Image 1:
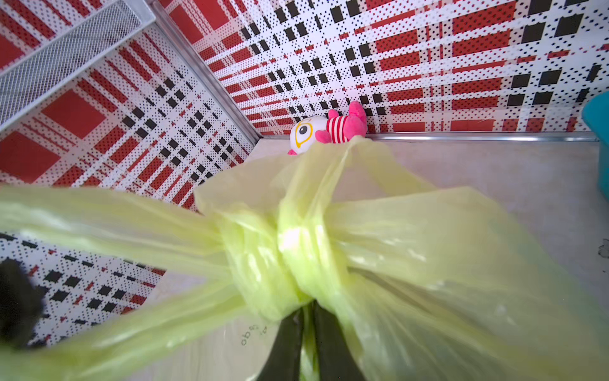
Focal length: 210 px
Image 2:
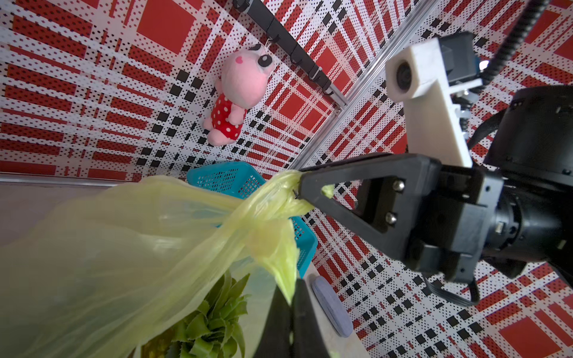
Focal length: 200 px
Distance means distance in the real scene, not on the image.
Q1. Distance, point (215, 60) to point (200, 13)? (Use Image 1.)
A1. roughly 0.111 meters

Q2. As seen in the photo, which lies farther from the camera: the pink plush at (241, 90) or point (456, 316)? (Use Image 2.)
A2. point (456, 316)

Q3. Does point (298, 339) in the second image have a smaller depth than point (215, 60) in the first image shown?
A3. yes

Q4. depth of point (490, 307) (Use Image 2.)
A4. roughly 0.485 meters

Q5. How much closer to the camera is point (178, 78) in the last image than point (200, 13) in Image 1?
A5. 0.074 meters

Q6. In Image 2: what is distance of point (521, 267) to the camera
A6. roughly 0.143 meters

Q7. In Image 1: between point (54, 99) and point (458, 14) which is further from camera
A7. point (54, 99)

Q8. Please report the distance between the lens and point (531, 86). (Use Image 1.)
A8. roughly 0.330 meters

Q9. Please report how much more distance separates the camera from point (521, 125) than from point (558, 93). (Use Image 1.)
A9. roughly 0.048 meters

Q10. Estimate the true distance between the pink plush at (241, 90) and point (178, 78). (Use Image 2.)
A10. roughly 0.146 meters

